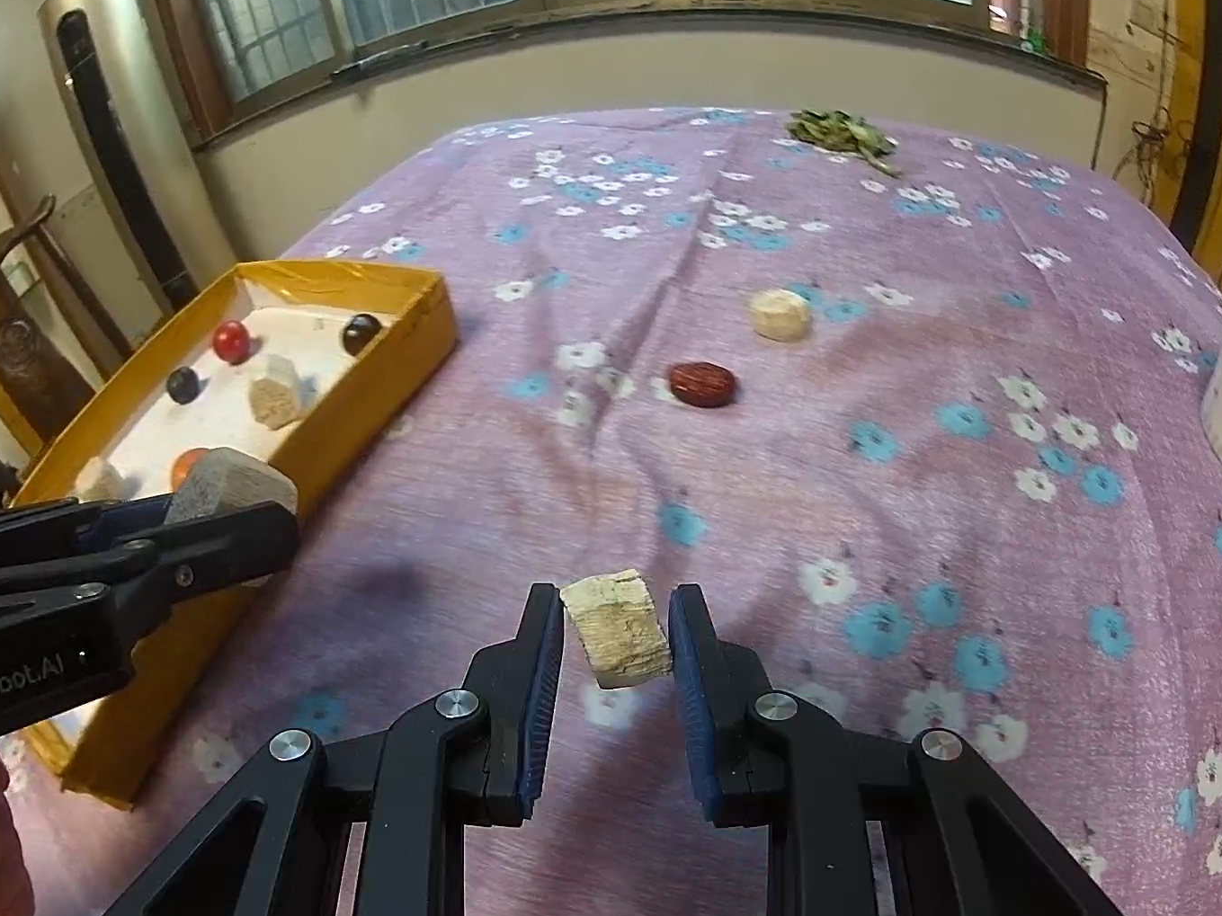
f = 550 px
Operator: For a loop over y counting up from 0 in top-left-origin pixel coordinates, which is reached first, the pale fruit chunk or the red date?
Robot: the red date
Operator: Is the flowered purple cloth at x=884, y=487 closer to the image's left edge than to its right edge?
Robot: no
